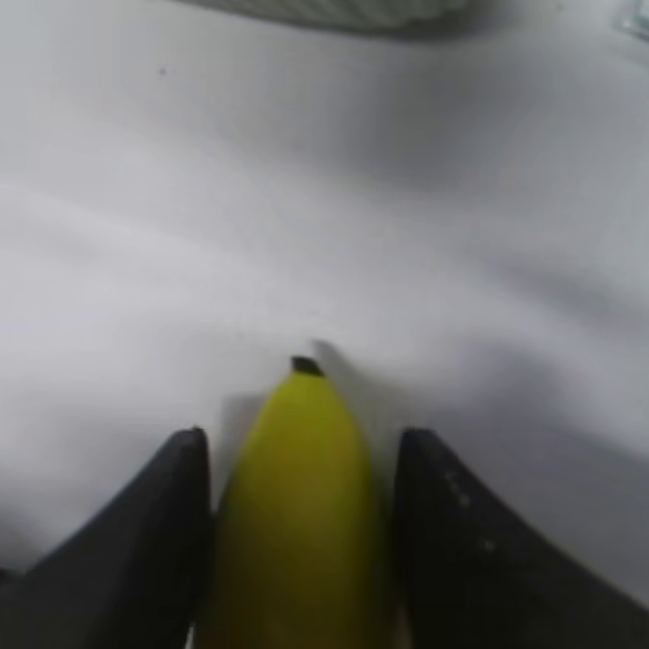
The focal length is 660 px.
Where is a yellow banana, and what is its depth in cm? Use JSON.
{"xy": [302, 580], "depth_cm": 9.6}
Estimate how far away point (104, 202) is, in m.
0.138
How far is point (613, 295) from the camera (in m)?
0.113
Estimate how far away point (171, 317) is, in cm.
13.5
